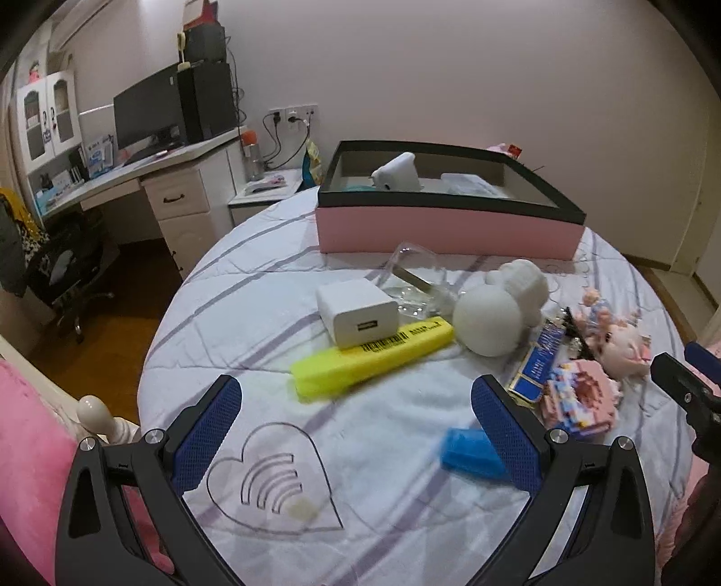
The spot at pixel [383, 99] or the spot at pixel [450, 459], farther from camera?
The spot at pixel [383, 99] is further.

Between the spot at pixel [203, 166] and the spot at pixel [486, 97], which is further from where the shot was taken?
The spot at pixel [486, 97], I'd say.

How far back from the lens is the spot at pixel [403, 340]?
It's 15.8 cm away.

